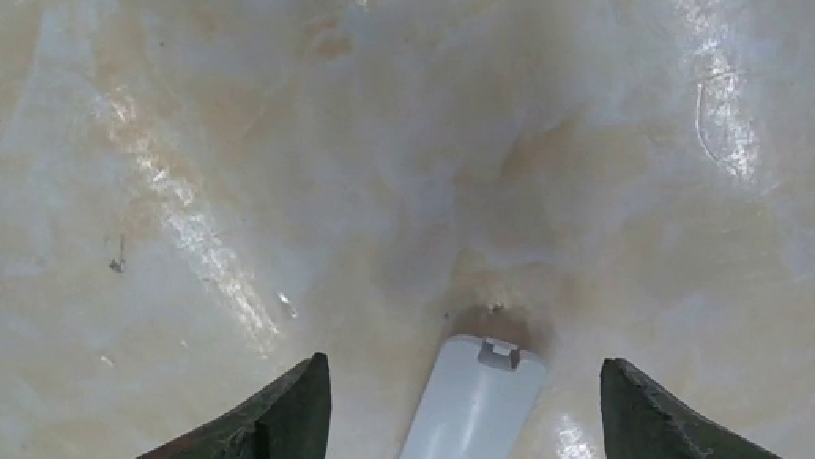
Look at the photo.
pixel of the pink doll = not in this picture
